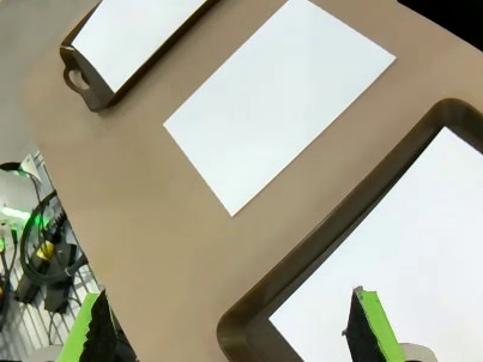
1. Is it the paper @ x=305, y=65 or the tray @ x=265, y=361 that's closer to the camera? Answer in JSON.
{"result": "tray"}
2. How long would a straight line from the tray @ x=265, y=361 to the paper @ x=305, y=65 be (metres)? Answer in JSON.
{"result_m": 0.388}
